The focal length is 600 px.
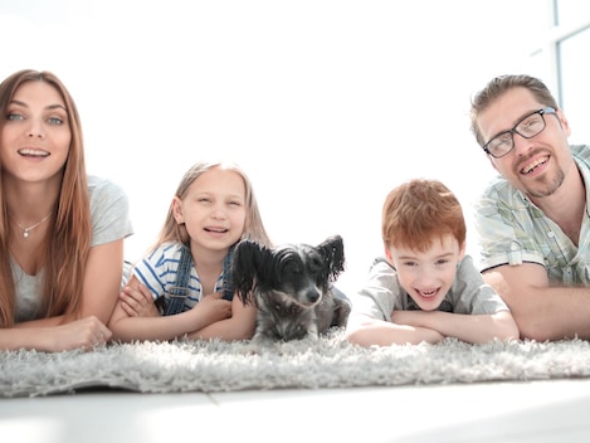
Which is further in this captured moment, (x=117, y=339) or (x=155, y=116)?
(x=155, y=116)

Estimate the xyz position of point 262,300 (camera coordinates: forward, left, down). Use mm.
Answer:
(2189, 117, 283)

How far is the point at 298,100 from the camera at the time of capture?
450 cm

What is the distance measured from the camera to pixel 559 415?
106 centimetres

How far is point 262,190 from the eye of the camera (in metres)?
4.34

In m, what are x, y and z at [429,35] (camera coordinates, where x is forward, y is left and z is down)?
(4.71, -1.06, -1.46)

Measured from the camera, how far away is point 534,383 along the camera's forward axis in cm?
139

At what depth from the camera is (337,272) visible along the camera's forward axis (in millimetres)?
2268

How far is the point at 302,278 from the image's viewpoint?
6.86ft

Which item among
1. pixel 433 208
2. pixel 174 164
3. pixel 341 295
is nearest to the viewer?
pixel 433 208

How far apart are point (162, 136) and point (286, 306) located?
2.45 m

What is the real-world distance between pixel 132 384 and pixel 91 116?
3.22m

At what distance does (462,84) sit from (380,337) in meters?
3.40

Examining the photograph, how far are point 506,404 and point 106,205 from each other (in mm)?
1721

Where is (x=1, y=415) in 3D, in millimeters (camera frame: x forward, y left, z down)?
(1170, 549, 365)

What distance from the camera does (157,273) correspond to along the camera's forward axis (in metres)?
2.47

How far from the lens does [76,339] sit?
6.28ft

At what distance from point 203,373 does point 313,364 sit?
0.94ft

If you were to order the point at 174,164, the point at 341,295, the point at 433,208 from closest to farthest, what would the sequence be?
the point at 433,208, the point at 341,295, the point at 174,164

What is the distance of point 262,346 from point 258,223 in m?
0.81

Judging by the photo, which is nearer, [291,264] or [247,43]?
[291,264]

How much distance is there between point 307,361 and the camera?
5.23 feet

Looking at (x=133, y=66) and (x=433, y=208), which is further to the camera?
(x=133, y=66)
